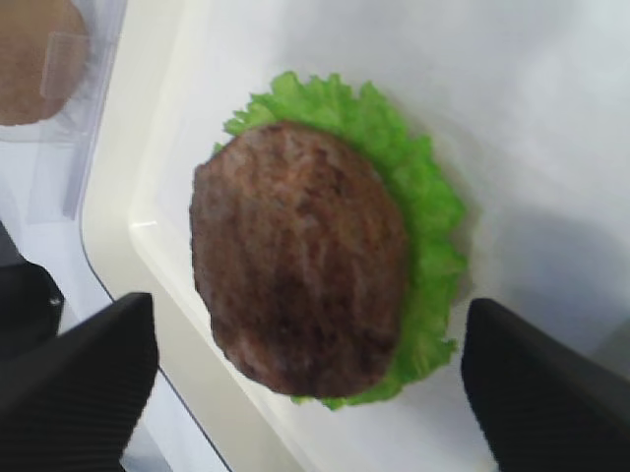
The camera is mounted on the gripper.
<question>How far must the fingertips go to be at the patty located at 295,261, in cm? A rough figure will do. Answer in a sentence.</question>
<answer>Distance from the claw tips to the patty located at 295,261 is estimated at 2 centimetres.</answer>
